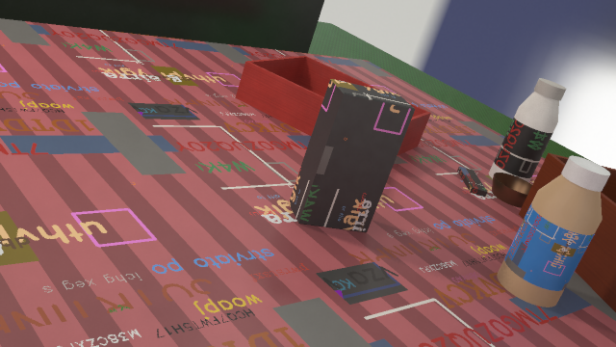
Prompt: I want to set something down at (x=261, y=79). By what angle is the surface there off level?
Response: 90°

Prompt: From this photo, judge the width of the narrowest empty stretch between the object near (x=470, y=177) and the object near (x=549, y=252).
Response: 14.9 cm

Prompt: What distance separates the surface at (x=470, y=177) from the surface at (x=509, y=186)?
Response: 5.1 cm

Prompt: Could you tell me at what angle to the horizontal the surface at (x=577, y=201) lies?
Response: 62°

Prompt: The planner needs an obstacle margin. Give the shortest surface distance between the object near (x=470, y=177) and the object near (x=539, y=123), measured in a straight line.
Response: 3.0 cm

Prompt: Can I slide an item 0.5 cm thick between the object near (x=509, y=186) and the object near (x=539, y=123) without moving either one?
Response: yes

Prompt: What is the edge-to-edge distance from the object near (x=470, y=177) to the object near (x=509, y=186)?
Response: 1.1 cm

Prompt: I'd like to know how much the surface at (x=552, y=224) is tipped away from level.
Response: 89°

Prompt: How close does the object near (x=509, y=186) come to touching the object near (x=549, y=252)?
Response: 14.8 cm

